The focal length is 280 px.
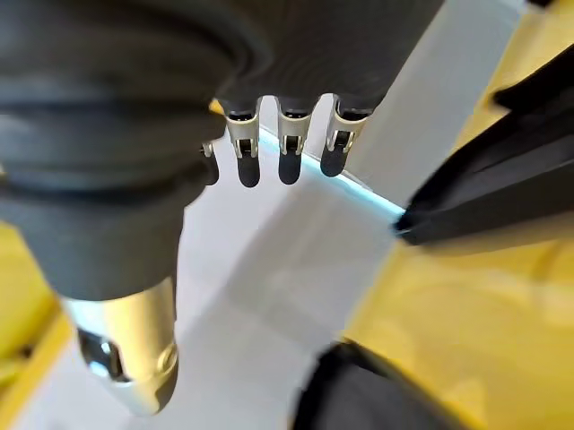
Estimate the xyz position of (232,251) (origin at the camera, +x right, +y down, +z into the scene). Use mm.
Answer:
(-99, 55, 682)

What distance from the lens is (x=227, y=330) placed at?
645mm

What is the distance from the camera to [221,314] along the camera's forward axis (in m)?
0.652

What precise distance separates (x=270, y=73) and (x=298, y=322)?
637mm

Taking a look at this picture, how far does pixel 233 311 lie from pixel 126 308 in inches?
24.20

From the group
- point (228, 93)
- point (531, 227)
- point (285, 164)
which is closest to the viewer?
point (228, 93)

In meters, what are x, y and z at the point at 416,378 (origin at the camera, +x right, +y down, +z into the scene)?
(0.151, 0.159, 0.301)

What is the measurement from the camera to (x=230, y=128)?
14.6 centimetres

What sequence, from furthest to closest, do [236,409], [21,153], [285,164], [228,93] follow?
[236,409], [285,164], [228,93], [21,153]

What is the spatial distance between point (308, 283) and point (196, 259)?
27.1 centimetres

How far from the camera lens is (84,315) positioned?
0.210ft

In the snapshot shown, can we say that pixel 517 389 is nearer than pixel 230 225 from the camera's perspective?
Yes

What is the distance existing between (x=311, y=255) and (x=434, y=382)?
0.413 meters

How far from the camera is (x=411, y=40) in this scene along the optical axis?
63mm

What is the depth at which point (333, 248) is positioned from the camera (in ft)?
2.233

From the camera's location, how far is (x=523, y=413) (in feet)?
0.640

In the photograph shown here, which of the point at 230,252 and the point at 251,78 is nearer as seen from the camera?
the point at 251,78

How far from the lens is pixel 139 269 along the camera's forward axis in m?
0.061

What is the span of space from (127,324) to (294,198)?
2.135ft

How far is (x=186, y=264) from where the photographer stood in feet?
2.221

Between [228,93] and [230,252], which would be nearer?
[228,93]

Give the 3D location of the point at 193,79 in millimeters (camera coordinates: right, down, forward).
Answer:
(-13, -24, 46)

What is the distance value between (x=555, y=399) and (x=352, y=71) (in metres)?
0.255
